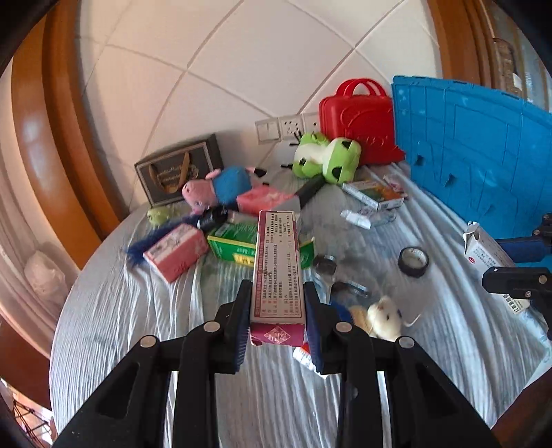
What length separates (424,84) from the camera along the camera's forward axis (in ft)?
0.895

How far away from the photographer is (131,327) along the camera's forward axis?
0.285 meters

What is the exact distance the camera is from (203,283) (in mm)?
353

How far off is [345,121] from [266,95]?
28.2cm

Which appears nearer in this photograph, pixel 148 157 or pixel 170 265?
pixel 170 265

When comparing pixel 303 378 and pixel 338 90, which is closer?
pixel 303 378

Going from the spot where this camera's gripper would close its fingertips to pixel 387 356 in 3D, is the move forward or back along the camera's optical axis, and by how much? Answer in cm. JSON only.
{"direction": "back", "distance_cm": 7.2}

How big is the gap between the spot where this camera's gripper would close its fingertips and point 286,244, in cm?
3.0

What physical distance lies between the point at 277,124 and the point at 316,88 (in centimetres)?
19.9

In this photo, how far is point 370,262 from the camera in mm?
326

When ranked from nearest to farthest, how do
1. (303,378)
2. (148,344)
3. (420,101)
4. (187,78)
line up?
1. (148,344)
2. (303,378)
3. (420,101)
4. (187,78)

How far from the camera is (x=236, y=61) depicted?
1.700ft

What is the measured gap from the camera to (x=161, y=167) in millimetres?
583

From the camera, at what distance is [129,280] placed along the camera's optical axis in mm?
386

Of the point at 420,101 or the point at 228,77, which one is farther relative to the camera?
the point at 228,77

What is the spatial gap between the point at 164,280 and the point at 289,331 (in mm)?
343

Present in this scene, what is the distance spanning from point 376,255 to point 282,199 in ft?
0.722

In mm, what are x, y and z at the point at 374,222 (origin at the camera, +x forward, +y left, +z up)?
(358, -181, 19)

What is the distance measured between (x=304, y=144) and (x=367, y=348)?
61.3cm

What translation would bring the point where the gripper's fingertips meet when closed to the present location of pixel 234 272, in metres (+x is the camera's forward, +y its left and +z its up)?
(0.236, 0.071, -0.035)

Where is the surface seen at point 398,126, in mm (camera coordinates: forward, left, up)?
(436, -325, 278)

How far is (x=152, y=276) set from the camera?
1.259ft

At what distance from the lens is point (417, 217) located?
1.255 ft

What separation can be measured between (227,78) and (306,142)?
0.350 metres

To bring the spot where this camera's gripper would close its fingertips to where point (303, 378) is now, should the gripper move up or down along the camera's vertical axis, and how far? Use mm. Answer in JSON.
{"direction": "down", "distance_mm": 137}

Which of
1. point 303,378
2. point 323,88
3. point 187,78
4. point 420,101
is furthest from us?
point 323,88

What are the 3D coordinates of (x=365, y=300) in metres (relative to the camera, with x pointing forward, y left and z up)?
(0.271, -0.129, -0.096)
